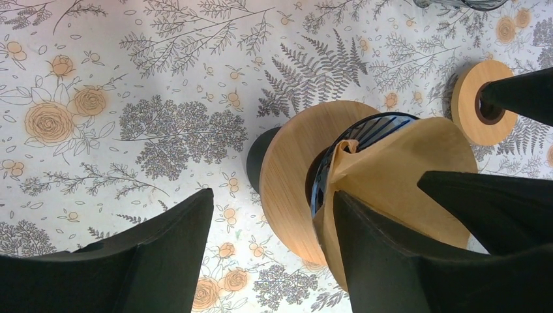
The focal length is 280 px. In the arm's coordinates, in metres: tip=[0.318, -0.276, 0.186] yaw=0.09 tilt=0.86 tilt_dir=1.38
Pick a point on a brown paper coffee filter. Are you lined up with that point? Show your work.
Brown paper coffee filter: at (377, 173)
Spot straight below the gripper: (257, 184)
Offset right in the image ~ 0.040 m
Offset up in the image ~ 0.013 m
Image right, in the arm's axes = (cos(yaw), sin(yaw)) = (cos(0.09), sin(0.09)) = (0.996, 0.090)
Image up, in the arm's axes = (-sin(yaw), cos(yaw)) = (-0.090, 0.996)
Move = offset right * image right + offset up * image up = 0.040 * (0.996, 0.090) + 0.013 * (-0.090, 0.996) = (0.039, 0.017) m
New position = tip + move = (0.318, -0.276) + (0.039, 0.017) = (0.357, -0.259) m
Length of the move = sqrt(0.039**2 + 0.017**2) = 0.043 m
Lined up (within 0.02 m)? 0.043 >= 0.02, so no
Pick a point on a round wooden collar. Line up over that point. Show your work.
Round wooden collar: at (313, 128)
Spot straight below the gripper: (257, 184)
Offset right in the image ~ 0.037 m
Offset up in the image ~ 0.037 m
Image right, in the arm's axes = (cos(yaw), sin(yaw)) = (cos(0.09), sin(0.09)) = (0.996, 0.090)
Image up, in the arm's axes = (-sin(yaw), cos(yaw)) = (-0.090, 0.996)
Move = offset right * image right + offset up * image up = 0.037 * (0.996, 0.090) + 0.037 * (-0.090, 0.996) = (0.034, 0.040) m
New position = tip + move = (0.318, -0.276) + (0.034, 0.040) = (0.352, -0.236) m
Length of the move = sqrt(0.034**2 + 0.040**2) = 0.052 m
Already lined up (within 0.02 m)? 0.052 >= 0.02, so no
